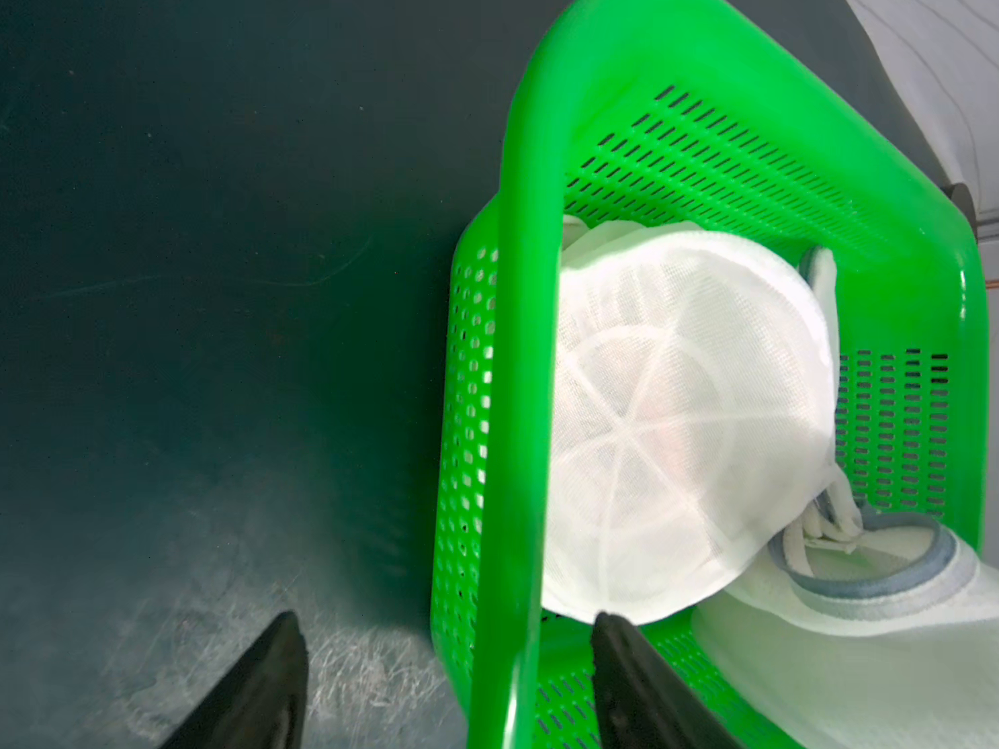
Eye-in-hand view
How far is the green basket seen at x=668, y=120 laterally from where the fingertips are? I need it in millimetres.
Something like 71 mm right.
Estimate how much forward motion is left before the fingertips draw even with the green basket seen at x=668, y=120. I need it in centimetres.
10.6 cm in the pointing direction.
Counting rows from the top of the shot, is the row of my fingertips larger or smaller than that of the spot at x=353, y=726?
The row number is smaller for the fingertips.
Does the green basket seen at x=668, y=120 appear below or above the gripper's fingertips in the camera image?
In the camera image, the green basket seen at x=668, y=120 is above the gripper's fingertips.
